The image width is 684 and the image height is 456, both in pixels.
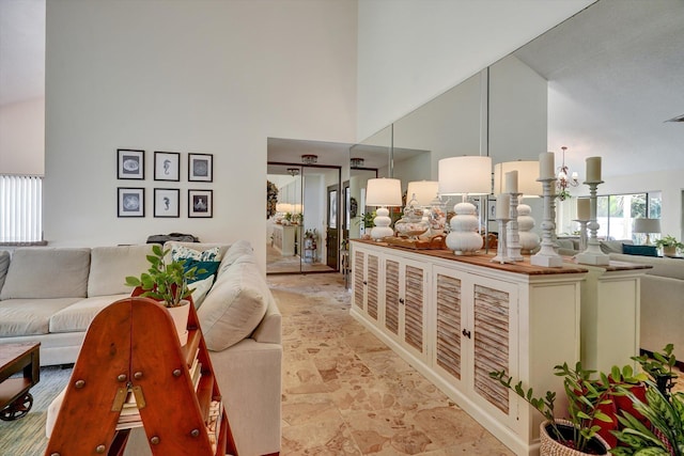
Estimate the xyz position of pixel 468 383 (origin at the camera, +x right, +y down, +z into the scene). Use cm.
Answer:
(76, 93, 203)

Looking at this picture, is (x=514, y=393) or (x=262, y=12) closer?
(x=514, y=393)

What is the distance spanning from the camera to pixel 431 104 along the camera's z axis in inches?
136

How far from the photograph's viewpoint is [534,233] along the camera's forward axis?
220cm

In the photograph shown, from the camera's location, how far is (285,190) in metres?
7.63

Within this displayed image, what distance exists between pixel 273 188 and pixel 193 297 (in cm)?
548

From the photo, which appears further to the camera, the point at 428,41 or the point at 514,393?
the point at 428,41

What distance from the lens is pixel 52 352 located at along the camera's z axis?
2.42 meters

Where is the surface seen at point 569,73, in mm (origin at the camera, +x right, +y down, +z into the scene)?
(1314, -896, 1961)

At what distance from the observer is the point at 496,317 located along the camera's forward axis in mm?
1813

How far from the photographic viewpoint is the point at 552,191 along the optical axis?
178 centimetres

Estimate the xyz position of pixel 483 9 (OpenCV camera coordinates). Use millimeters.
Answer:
(1154, -1785, 2762)

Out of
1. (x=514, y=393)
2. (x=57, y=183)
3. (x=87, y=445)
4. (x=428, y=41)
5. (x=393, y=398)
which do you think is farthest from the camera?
(x=57, y=183)

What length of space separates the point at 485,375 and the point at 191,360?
5.18ft

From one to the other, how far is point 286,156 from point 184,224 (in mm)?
2478

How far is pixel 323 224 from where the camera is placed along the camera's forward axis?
25.2 ft

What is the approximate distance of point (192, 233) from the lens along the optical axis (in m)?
4.90

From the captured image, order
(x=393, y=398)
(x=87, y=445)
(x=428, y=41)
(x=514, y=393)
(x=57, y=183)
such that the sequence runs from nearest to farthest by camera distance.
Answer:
(x=87, y=445) < (x=514, y=393) < (x=393, y=398) < (x=428, y=41) < (x=57, y=183)

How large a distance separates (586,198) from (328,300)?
11.6ft

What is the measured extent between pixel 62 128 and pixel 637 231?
5908 millimetres

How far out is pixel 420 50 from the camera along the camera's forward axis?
3695 mm

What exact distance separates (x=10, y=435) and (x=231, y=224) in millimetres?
3435

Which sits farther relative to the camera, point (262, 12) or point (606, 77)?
point (262, 12)
